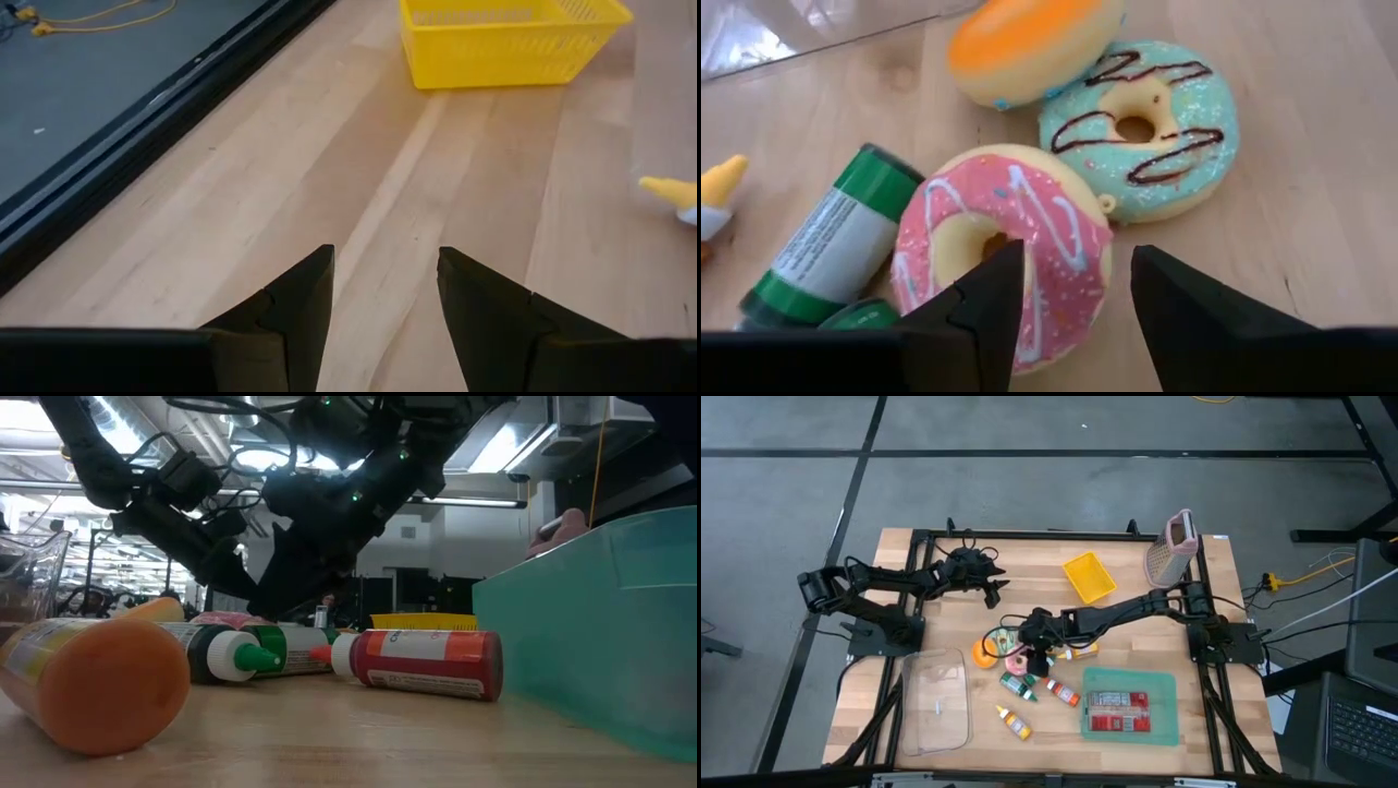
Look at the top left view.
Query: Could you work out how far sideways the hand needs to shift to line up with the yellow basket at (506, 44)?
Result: 9.6 cm right
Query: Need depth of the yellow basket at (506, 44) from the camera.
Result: about 24.1 cm
